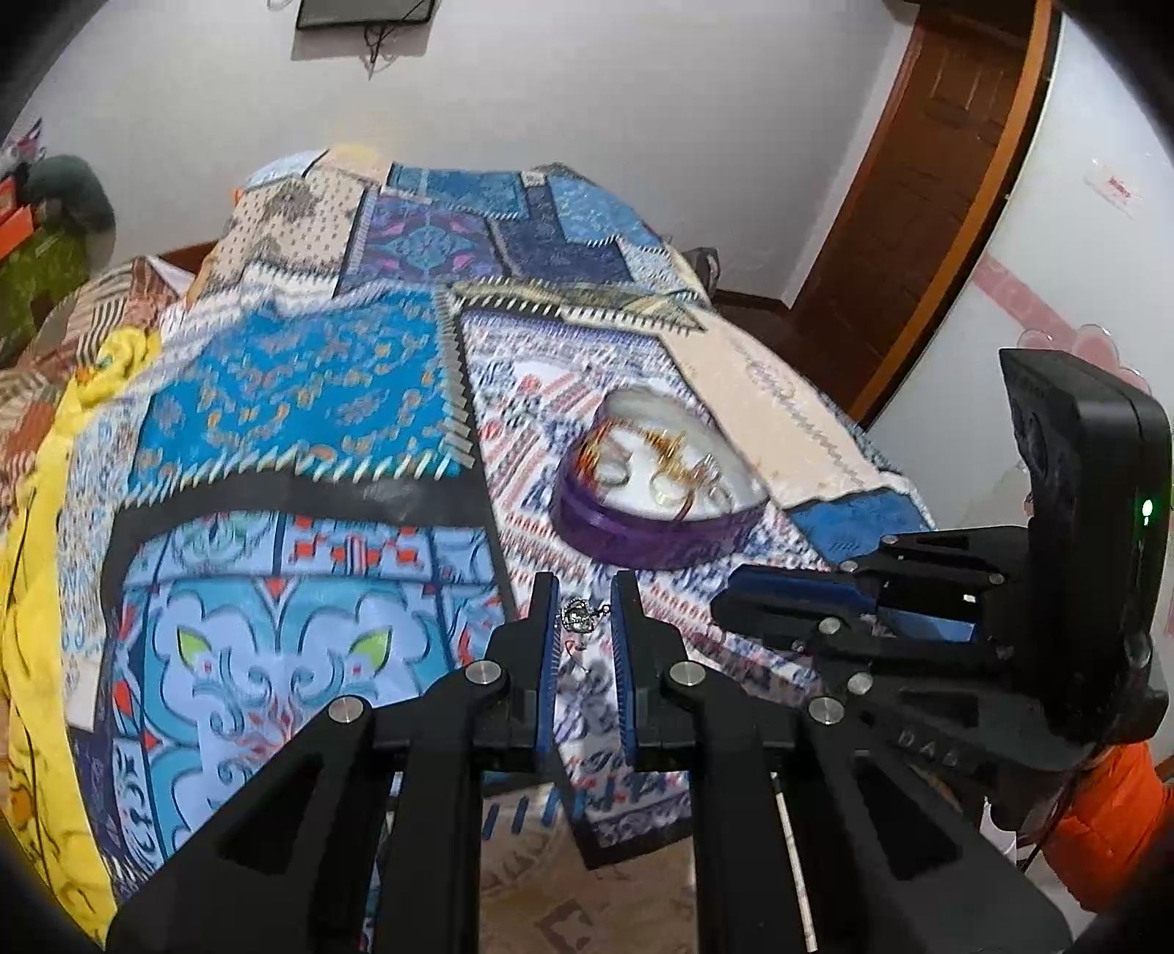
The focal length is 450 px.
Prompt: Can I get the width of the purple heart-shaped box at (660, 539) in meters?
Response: 0.094 m

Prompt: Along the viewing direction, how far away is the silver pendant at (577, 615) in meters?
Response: 0.179 m

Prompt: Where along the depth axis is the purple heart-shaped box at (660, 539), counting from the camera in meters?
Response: 0.185 m

